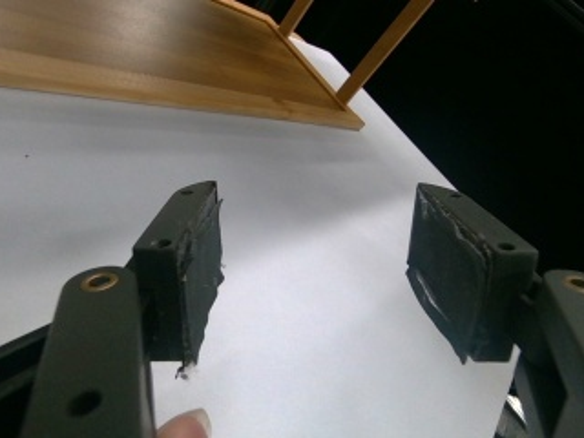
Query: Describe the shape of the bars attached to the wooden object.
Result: They are long, straight and thin.
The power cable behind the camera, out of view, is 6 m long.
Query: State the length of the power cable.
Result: The power cable is 6 m long.
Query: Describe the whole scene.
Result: Two dark gripper jaws with ragged-edged pads are spread apart over a mostly empty white surface. A brown wooden object with a flat panel and slanted bars sits at the top, and the area to the upper right is black. A fingertip shows at the bottom edge.
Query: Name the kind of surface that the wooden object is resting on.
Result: It is resting on a plain, smooth white surface.
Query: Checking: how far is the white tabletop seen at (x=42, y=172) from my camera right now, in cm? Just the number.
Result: 18.2
